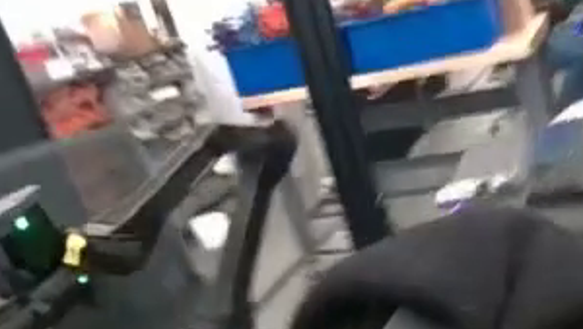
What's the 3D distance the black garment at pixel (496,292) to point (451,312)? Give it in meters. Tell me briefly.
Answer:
About 0.009 m.
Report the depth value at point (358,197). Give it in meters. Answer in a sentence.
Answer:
I'd estimate 0.629 m.
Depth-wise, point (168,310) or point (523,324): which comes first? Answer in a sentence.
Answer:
Point (523,324) is in front.
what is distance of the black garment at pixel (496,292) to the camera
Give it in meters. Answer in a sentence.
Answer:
That's 0.086 m.
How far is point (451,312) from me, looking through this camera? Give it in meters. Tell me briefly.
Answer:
Around 0.081 m.
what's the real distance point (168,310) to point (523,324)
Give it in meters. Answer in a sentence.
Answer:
That's roughly 1.868 m.
